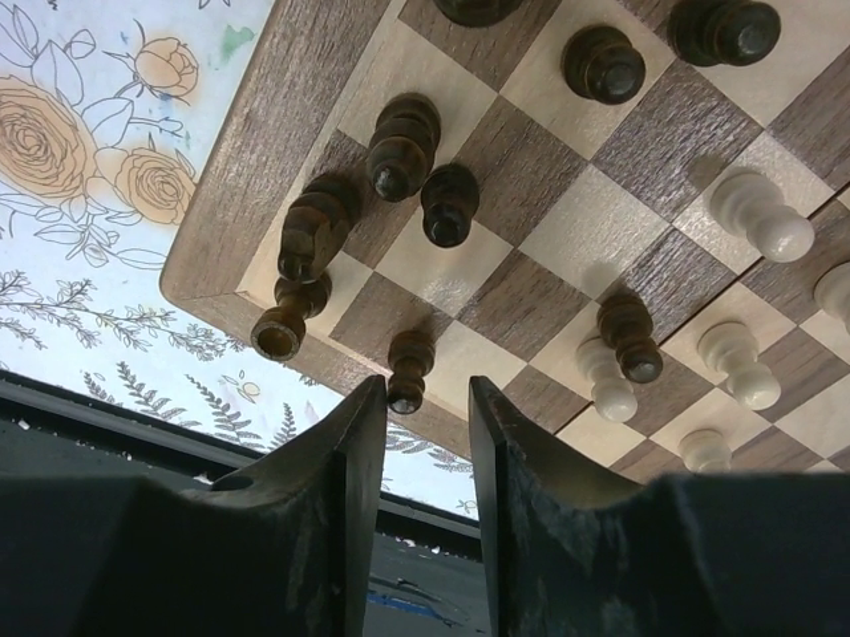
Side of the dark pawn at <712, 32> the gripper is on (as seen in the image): left
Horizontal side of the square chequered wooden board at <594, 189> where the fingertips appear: left
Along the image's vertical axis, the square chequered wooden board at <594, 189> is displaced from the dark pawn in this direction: down.
